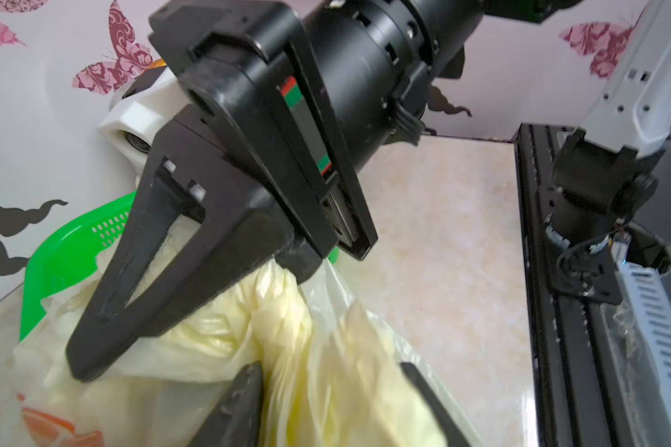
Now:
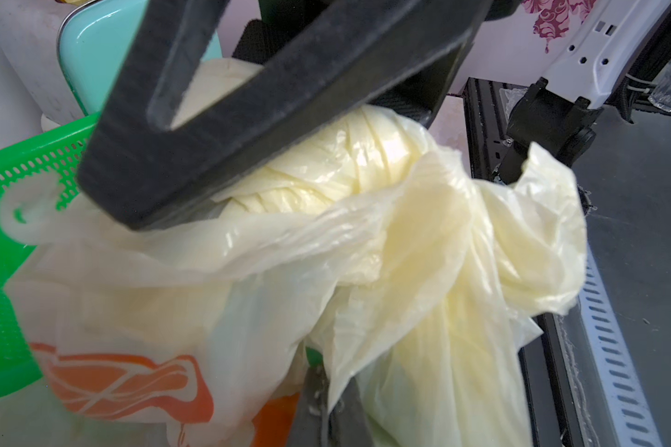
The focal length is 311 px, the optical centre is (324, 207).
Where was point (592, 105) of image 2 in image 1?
[641, 152]
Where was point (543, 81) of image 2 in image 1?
[581, 132]
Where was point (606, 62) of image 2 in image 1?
[647, 108]
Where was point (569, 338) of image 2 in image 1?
[641, 421]
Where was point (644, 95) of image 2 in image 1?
out of view
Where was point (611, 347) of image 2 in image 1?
out of view
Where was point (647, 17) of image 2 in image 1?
out of view
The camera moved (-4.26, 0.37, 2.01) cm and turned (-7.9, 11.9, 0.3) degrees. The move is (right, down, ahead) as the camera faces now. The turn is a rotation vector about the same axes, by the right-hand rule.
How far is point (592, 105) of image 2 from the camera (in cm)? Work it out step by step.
In image 1: (641, 152)
Lens distortion: small
Corrected for the turn = (641, 152) rotated by (7.9, -11.9, -0.3) degrees = (538, 118)
Shift in x = 538 - 592 = -54 px
Pixels from centre = 538 - 324 = 214 px
Depth = (focal length × move right - pixels from centre × move ahead) / shift = (311 × (-4.26) - 214 × 2.01) / (-54) = (-1324.86 - 430.14) / (-54) = -1755 / (-54) = 32.5 cm
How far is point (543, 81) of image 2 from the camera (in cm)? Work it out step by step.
In image 1: (581, 132)
Lens distortion: small, but non-square pixels can throw off triangulation
Estimated depth ≈ 35.2 cm
